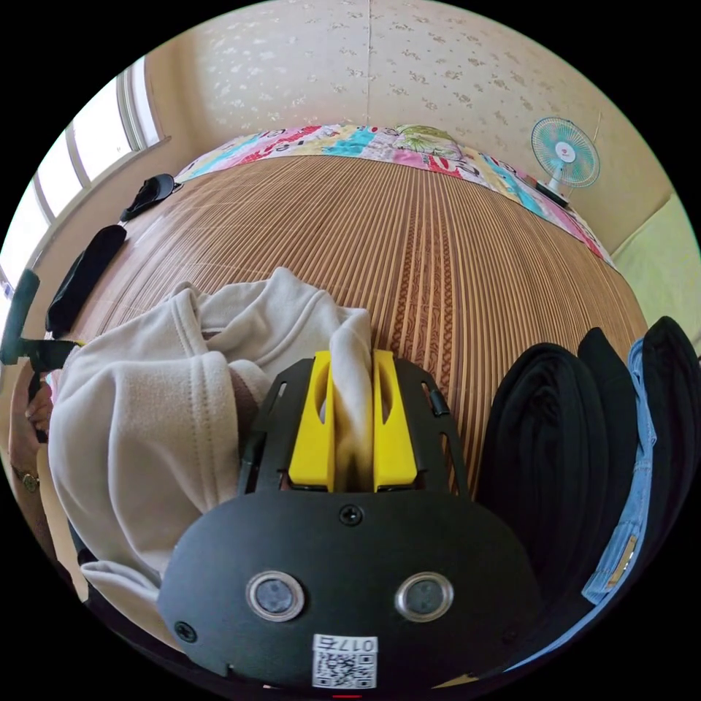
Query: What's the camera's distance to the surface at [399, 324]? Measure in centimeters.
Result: 22.4 centimeters.
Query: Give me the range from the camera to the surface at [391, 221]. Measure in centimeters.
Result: 31.3 centimeters.
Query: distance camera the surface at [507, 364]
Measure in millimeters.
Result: 209 millimeters.
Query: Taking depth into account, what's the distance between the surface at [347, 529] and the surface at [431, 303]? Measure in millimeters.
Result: 248 millimeters.
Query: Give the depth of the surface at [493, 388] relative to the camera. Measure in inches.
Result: 7.8 inches.
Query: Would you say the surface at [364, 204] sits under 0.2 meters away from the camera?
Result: No.
